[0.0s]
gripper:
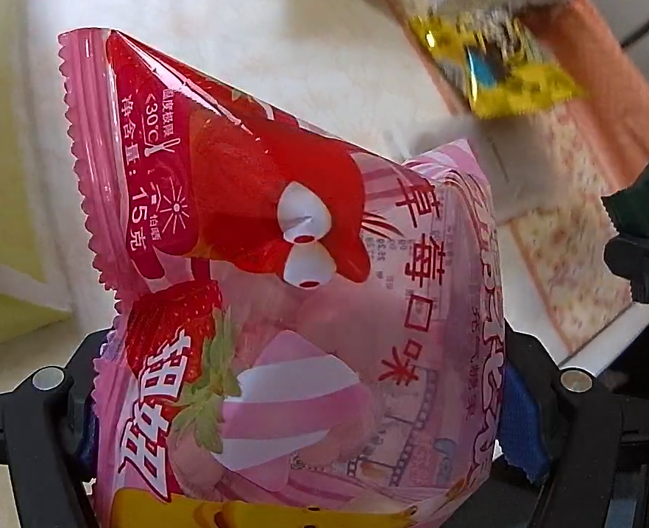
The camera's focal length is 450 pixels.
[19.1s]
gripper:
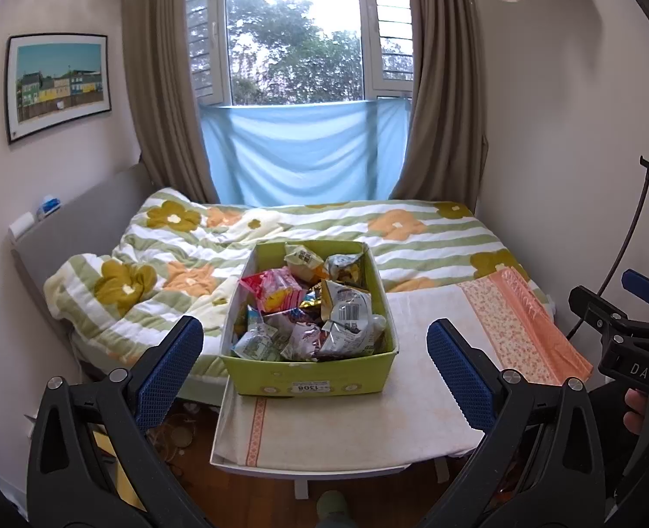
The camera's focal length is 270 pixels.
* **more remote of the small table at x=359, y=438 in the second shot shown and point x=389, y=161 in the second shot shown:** point x=389, y=161 in the second shot shown
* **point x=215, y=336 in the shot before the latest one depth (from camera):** 72mm
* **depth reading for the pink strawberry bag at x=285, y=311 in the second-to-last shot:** 73mm
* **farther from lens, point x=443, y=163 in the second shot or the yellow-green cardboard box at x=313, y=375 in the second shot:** point x=443, y=163 in the second shot
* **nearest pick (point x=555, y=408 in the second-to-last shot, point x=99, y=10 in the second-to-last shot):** point x=555, y=408 in the second-to-last shot
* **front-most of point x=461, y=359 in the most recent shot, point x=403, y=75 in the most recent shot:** point x=461, y=359 in the most recent shot
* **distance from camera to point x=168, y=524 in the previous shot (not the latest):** 66mm
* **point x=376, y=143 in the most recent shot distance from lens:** 1544mm
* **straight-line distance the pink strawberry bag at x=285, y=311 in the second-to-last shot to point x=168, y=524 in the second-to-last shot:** 44mm
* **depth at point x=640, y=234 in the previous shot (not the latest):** 199mm
